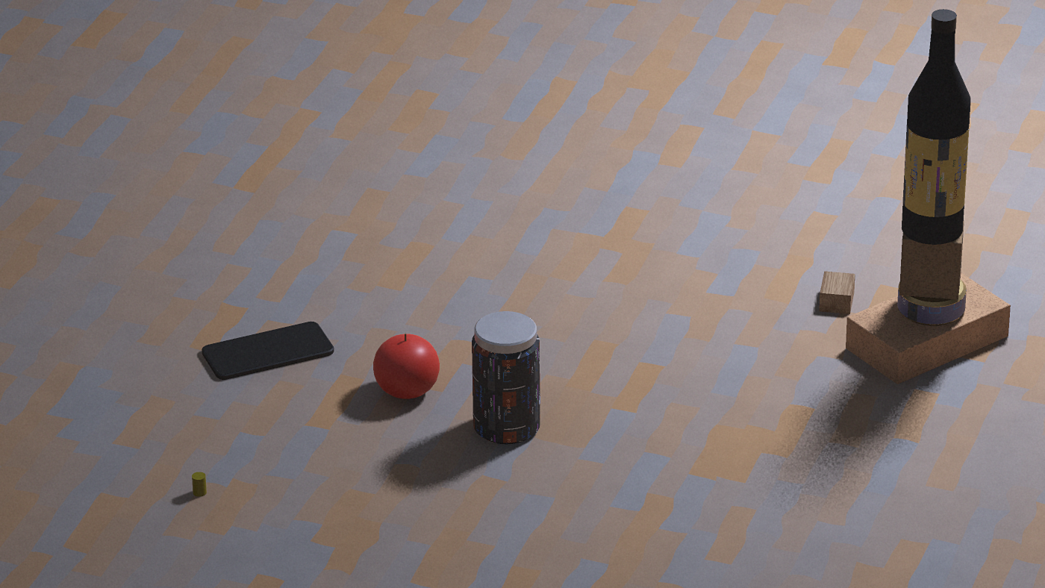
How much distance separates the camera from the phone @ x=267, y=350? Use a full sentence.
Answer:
Seen from the camera, the phone @ x=267, y=350 lies at a depth of 500 centimetres.
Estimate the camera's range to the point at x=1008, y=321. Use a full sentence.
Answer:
The z-distance from the camera to the point at x=1008, y=321 is 502 centimetres.
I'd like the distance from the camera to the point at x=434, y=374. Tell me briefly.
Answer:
The scene depth at the point at x=434, y=374 is 490 centimetres.
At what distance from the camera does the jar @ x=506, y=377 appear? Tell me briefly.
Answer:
The jar @ x=506, y=377 is at a depth of 478 centimetres.
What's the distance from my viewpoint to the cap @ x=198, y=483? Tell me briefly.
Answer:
The cap @ x=198, y=483 lies at roughly 474 centimetres from the camera.
